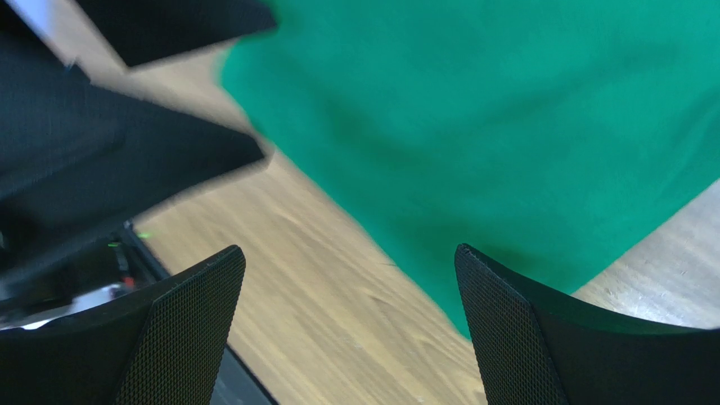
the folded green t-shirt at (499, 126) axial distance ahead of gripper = 7.3 centimeters
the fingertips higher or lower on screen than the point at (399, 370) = higher
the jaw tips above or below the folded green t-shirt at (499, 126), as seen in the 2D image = below
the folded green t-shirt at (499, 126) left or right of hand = right
